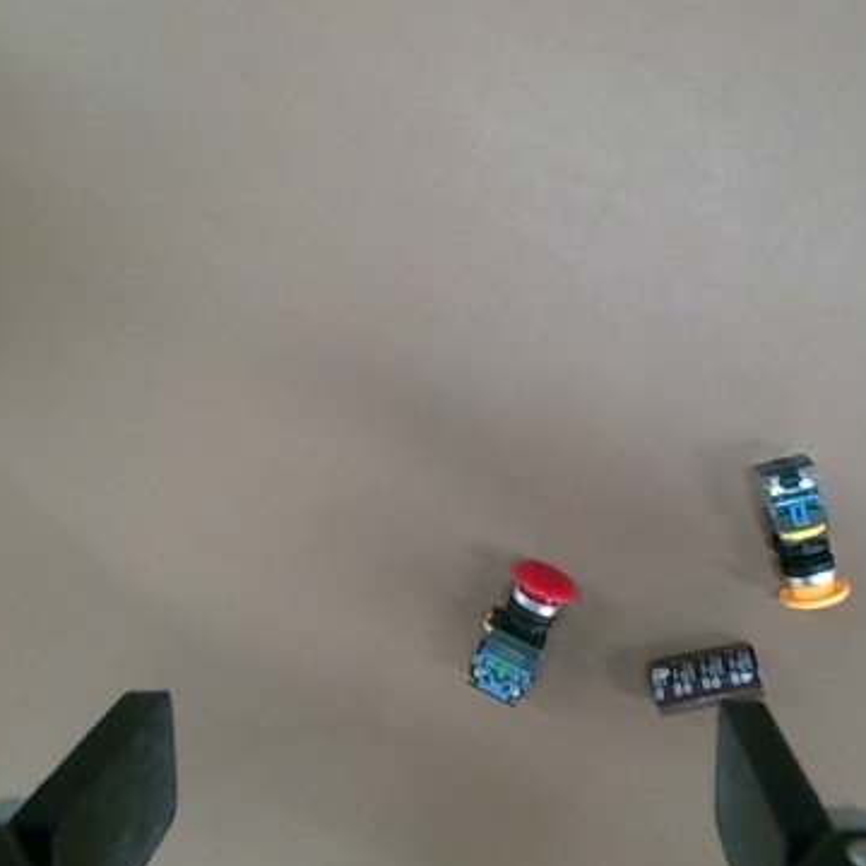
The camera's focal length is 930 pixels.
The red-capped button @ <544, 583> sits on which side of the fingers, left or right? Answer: right
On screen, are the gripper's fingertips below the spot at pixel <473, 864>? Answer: no
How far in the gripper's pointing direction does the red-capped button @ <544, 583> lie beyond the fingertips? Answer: 36.0 cm
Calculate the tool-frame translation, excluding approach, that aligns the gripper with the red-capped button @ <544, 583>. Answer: right: 3.1 cm and down: 9.7 cm
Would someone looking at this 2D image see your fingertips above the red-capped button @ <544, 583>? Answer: no
